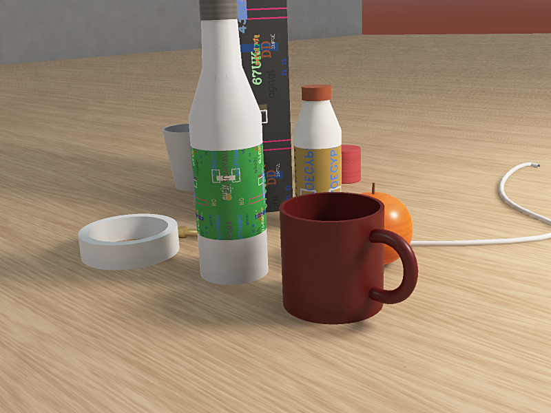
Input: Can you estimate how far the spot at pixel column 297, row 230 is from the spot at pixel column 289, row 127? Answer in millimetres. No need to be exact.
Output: 275
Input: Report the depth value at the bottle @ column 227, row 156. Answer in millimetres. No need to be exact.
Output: 506
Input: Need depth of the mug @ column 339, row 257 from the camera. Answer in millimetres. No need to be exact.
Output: 448
